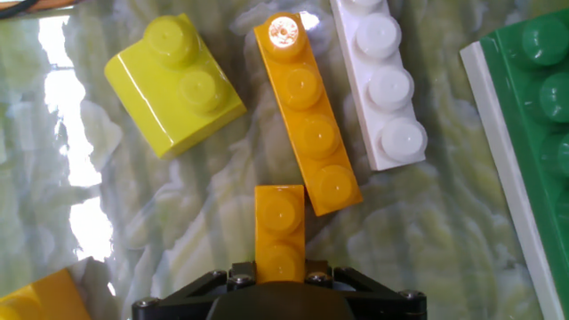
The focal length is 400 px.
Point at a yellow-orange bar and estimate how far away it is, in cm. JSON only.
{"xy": [334, 194], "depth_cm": 23.8}
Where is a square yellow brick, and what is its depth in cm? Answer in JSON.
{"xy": [166, 78], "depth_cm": 23.2}
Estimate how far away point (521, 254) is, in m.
0.27
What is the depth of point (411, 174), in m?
0.27
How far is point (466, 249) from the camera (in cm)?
27.0
